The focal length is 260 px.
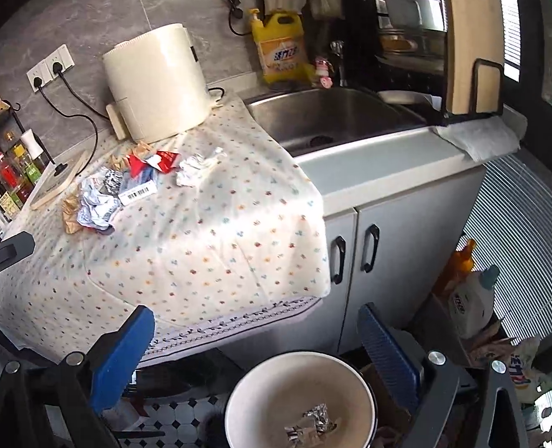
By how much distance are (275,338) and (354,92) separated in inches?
25.37

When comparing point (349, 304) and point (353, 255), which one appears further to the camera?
point (349, 304)

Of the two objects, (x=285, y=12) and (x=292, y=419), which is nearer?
(x=292, y=419)

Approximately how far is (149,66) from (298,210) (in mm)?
425

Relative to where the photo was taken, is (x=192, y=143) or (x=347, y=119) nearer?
(x=192, y=143)

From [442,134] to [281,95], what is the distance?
1.354 ft

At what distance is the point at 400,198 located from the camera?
360 millimetres

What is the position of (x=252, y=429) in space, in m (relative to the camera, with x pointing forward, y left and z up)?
(0.391, 0.037, -0.409)

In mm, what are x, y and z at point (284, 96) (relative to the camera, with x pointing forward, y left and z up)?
(611, -29, 332)

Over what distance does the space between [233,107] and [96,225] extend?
0.421m

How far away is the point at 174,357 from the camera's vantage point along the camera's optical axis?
0.473m

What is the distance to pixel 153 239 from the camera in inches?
11.66

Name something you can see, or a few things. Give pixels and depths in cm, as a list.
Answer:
- bin [275, 397]: 47.0 cm
- sink [330, 117]: 64.5 cm

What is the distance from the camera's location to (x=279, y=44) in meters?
0.583

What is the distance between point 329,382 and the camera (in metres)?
0.434

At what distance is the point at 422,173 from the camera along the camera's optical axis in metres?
0.325

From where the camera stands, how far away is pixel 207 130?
500 mm

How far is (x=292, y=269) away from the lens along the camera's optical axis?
356 millimetres
